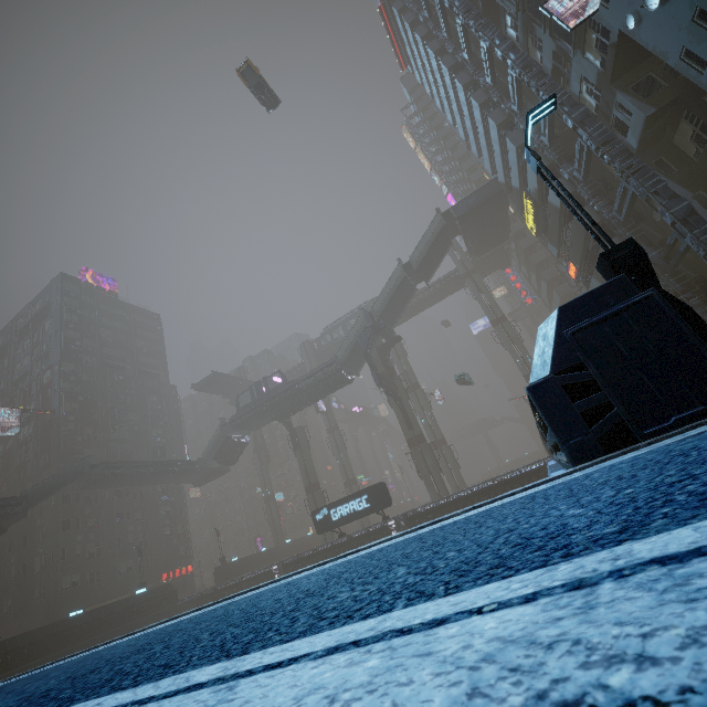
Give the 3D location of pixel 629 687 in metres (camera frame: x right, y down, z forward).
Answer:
(0.36, 0.44, 0.46)

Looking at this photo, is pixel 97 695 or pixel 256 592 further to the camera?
pixel 256 592

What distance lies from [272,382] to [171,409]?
80.5ft

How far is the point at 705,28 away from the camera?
13.2 metres

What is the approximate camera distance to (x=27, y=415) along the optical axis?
4869cm

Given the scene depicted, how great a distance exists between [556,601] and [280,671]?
0.80m

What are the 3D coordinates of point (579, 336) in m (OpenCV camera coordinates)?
(3.12, -0.24, 4.88)

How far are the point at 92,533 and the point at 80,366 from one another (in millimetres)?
22890

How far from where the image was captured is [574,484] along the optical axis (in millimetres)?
2727

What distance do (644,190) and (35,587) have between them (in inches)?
2499

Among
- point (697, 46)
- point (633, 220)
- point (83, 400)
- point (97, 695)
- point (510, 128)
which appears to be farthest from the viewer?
point (83, 400)

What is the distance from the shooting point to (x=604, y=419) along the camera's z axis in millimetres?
4531

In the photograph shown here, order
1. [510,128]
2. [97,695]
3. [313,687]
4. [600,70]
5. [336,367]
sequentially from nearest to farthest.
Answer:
[313,687] → [97,695] → [600,70] → [510,128] → [336,367]

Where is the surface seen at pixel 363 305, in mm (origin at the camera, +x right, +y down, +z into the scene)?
(1965, -8997, 66188)

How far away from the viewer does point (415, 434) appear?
1630 inches

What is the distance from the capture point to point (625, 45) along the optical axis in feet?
57.6

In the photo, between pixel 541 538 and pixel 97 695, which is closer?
pixel 541 538

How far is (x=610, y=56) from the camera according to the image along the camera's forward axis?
18.1m

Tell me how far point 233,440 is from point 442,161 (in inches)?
2425

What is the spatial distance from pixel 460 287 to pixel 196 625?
6198cm

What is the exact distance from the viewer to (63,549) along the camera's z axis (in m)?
39.5

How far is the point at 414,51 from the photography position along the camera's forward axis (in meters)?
39.4

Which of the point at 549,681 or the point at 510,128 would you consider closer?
the point at 549,681
